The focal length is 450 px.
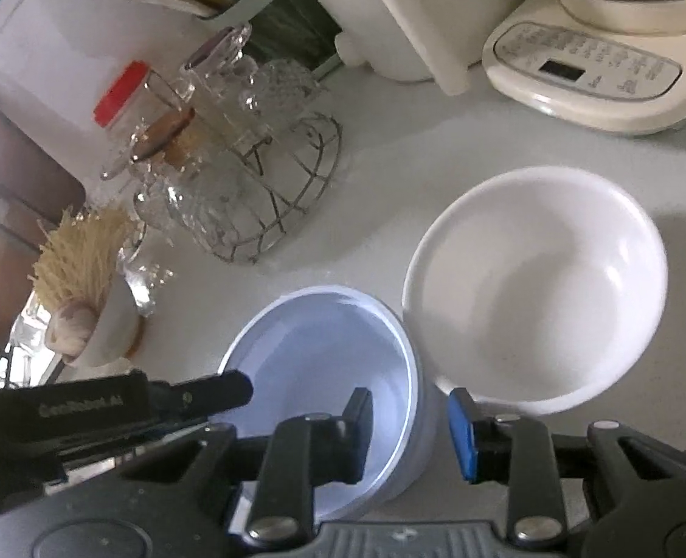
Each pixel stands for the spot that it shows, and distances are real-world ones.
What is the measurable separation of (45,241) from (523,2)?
58.3 cm

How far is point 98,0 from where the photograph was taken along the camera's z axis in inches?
16.17

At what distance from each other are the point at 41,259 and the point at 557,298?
0.51 meters

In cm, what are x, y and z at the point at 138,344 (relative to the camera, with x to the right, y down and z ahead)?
(-22.5, 6.9, 45.1)

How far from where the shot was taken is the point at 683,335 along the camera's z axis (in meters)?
0.16

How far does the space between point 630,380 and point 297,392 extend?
0.15 meters

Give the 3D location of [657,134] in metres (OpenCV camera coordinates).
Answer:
(0.185, -0.089, 0.211)

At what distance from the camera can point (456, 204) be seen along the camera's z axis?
0.22 m

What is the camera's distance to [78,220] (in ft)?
1.44

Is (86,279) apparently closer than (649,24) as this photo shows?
No

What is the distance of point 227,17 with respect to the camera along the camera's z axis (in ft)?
1.29

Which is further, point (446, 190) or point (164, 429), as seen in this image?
point (446, 190)

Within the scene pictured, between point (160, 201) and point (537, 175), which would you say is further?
point (160, 201)

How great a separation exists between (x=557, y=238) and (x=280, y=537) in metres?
0.21

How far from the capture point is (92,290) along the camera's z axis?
15.78 inches

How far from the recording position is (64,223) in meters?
0.44

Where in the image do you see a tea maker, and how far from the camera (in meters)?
(613,73), 0.207 meters

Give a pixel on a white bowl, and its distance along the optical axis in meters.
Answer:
[540,286], 0.219 meters

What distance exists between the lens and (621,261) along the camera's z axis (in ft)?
0.59

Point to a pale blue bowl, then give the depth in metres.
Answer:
[315,353], 0.201 metres
